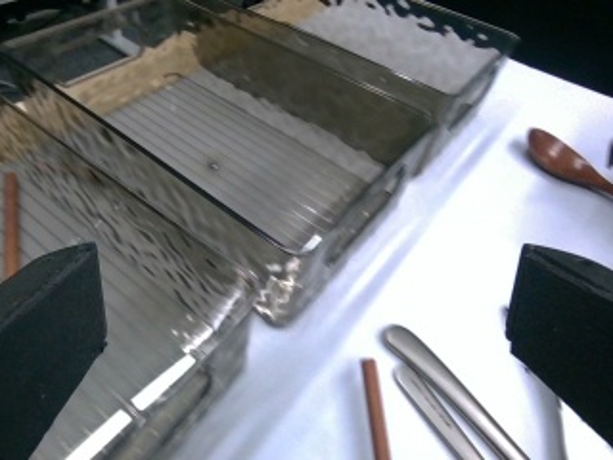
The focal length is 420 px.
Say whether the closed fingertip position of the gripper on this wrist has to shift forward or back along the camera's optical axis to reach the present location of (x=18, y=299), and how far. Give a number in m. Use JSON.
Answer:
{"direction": "back", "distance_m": 0.052}

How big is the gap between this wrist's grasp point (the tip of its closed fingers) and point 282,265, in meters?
0.083

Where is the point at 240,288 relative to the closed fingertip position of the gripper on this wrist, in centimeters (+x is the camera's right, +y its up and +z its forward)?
(-2.9, -2.0, 6.9)

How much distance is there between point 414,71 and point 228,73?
198 mm

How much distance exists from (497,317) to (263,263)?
16.6 cm

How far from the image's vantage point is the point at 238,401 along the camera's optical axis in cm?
21.5

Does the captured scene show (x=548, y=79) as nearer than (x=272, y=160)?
No

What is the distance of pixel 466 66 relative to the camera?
1.364ft

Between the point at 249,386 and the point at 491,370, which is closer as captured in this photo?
the point at 249,386

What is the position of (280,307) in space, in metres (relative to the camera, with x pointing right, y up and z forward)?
(-0.015, -0.042, 0.227)

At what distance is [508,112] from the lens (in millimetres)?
447

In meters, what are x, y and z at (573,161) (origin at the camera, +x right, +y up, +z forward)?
(0.226, 0.058, 0.375)

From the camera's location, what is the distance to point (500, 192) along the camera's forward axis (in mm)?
362

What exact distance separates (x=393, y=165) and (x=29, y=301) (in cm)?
20.8

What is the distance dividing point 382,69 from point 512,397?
0.746 feet

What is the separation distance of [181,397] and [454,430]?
14.7 centimetres

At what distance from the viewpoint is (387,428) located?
0.723ft

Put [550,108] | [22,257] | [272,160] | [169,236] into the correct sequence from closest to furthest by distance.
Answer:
1. [169,236]
2. [22,257]
3. [272,160]
4. [550,108]

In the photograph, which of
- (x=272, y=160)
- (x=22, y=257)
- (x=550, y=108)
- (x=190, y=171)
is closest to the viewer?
(x=22, y=257)

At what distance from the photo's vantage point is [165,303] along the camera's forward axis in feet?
0.786

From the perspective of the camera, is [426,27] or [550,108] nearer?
[426,27]

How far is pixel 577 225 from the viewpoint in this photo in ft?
1.150

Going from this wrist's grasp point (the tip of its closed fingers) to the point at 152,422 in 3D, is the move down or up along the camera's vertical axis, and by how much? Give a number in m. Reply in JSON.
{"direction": "down", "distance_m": 0.060}

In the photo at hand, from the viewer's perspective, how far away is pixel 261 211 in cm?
30.1

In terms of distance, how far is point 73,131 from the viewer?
24.8 centimetres

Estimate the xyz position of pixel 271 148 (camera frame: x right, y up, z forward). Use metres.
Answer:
(-0.031, 0.069, 0.348)

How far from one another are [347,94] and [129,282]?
0.685 ft
